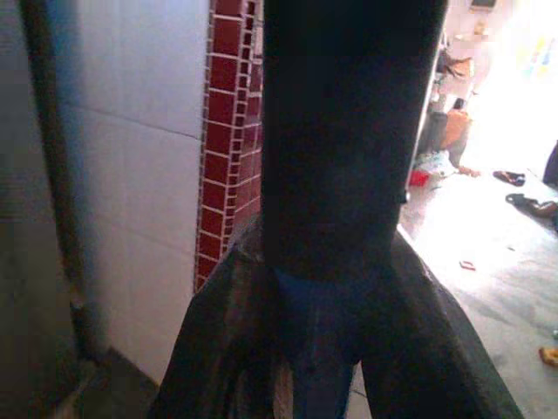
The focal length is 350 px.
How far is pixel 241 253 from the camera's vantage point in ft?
0.220

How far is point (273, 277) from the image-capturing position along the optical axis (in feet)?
0.214

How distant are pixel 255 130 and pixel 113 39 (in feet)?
0.871

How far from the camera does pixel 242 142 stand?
511 millimetres

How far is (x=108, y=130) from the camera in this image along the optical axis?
0.632 metres

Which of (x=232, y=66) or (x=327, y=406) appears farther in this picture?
(x=232, y=66)

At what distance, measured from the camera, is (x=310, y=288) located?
0.209ft

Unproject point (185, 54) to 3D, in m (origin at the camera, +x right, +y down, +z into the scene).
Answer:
(-0.130, -0.207, 0.488)

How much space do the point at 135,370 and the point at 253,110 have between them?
0.733 m

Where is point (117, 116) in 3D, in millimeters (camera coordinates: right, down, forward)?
(-279, -152, 609)

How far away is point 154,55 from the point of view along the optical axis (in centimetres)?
52.0

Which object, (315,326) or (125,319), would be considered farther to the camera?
(125,319)

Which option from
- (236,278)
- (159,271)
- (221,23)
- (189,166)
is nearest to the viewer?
(236,278)

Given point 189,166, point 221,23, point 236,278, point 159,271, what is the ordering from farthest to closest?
point 159,271 → point 189,166 → point 221,23 → point 236,278

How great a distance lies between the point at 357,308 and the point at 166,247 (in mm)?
627

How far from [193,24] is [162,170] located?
23.4 cm

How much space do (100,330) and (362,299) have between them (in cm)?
96.2

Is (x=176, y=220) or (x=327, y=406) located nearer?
(x=327, y=406)

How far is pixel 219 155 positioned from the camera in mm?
520

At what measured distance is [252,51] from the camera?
1.502 feet

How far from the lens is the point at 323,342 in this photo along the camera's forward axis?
0.232ft

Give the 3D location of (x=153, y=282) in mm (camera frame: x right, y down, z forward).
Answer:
(-251, 154, 710)
